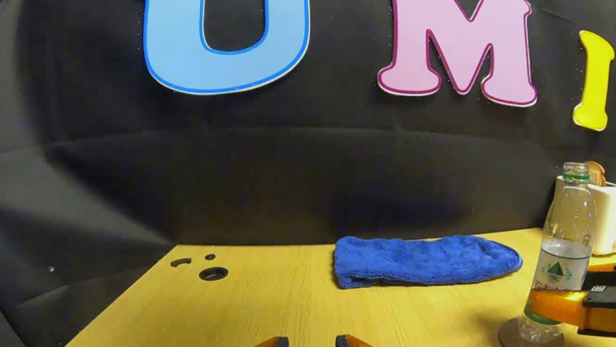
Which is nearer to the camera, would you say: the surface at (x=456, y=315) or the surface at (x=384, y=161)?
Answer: surface at (x=456, y=315)
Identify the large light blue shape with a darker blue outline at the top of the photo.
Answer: It is a decorative letter that looks like a U, with its top cut off by the edge of the photo.
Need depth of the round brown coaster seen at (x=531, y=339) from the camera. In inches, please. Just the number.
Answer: 8.6
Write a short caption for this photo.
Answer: A tabletop workspace with a cloth and a bottle stands before a black backdrop decorated with colorful letters.
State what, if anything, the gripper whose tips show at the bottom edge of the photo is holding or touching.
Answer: The orange-tipped gripper at the bottom edge isn't visibly holding or touching anything.
